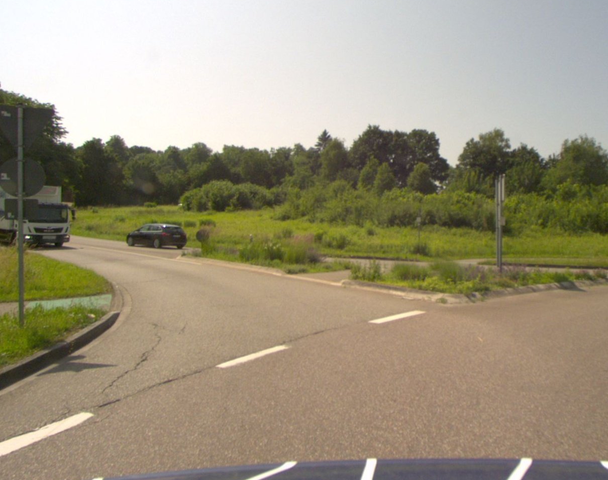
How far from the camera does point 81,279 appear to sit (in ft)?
46.8

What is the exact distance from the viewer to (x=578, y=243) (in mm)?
27710

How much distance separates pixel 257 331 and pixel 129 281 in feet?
28.5

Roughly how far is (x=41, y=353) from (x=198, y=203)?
60.3 m

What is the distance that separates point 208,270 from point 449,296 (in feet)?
34.2

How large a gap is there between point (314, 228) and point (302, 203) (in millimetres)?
13905

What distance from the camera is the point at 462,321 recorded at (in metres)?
7.91

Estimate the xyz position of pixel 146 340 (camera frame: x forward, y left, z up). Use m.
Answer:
(7.76, 2.40, -1.58)

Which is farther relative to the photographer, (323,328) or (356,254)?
(356,254)

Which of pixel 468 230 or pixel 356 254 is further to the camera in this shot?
pixel 468 230

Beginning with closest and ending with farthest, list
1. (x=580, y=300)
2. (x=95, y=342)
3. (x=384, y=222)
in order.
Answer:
1. (x=95, y=342)
2. (x=580, y=300)
3. (x=384, y=222)

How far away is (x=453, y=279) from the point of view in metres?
11.3

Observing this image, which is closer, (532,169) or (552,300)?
(552,300)

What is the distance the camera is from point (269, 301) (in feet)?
36.3

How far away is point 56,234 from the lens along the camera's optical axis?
28100 mm

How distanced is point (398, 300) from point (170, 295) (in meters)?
5.86

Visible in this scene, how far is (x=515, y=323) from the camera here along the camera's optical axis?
7503mm

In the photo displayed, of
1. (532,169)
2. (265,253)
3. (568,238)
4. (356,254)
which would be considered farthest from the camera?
(532,169)

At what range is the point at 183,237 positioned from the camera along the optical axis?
2950 cm

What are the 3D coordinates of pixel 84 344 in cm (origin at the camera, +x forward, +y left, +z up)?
(717, 306, -149)

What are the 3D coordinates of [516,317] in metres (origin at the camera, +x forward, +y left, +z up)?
(8.03, -3.99, -1.43)

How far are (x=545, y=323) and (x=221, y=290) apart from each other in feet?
27.4

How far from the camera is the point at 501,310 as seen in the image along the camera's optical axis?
29.1 ft
